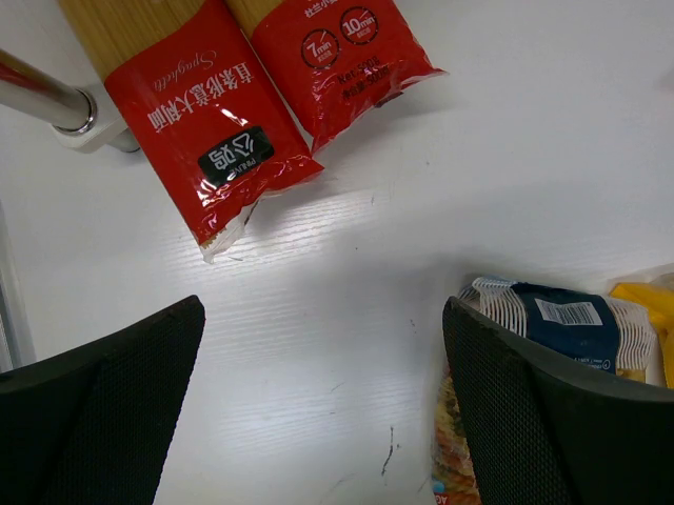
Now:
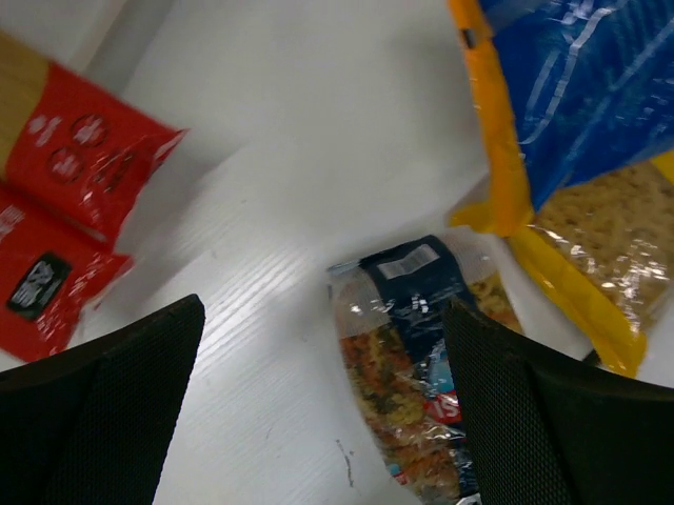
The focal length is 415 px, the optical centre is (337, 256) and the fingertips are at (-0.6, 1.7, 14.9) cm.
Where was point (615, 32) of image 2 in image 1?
out of view
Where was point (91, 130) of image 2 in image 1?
[360, 26]
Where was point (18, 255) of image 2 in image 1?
[230, 115]
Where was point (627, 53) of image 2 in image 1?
out of view
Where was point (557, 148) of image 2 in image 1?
out of view
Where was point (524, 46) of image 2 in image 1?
out of view
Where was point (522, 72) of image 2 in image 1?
out of view
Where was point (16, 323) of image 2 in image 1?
[198, 181]
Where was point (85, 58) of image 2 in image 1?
out of view
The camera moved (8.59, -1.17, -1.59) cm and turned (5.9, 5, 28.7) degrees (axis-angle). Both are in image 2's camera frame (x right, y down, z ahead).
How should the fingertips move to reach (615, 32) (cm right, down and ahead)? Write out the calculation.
Same point in image 1: out of view, so can't triangulate
Estimated depth: about 19.6 cm
Right of the camera: about 13.3 cm
Down from the camera: about -10.8 cm
From the fingertips = (right, down, depth) - fingertips = (13.3, -10.8, 19.6) - (-0.6, 1.7, 14.9) = (13.9, -12.5, 4.7) cm
Would the fingertips close on that exact spot? no
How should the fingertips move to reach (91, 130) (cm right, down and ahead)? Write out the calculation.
Same point in image 1: (360, 26)
Lens distortion: small
With the camera's turn undone = (360, 26) rotated by (-5.9, -5, -28.7) degrees = (226, 100)
Shift in x = 226 - 91 = 135 px
Pixels from centre = 226 - 337 = -111 px
Depth = (focal length * move right - pixels from centre * move ahead) / shift = (415 * 8.59 - (-111) * (-1.59)) / 135 = (3564.85 - 176.49) / 135 = 3388.36 / 135 = 25.1 cm
Right of the camera: about -15.1 cm
Down from the camera: about -7.7 cm
From the fingertips = (right, down, depth) - fingertips = (-15.1, -7.7, 25.1) - (-0.6, 1.7, 14.9) = (-14.5, -9.4, 10.2) cm
Would the fingertips close on that exact spot? no
